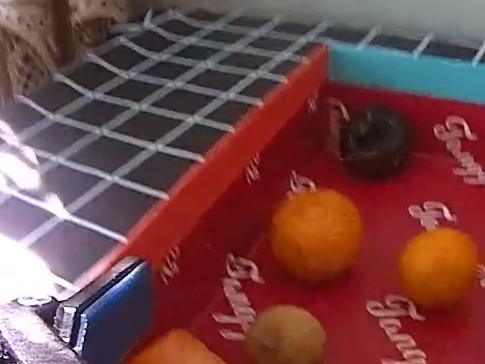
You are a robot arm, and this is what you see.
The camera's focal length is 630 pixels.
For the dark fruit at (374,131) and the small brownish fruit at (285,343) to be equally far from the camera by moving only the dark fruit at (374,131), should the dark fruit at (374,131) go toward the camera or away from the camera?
Toward the camera.
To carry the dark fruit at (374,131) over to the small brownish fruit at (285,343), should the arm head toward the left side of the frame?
Yes.
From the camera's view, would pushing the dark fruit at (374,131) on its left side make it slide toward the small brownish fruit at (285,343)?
No.
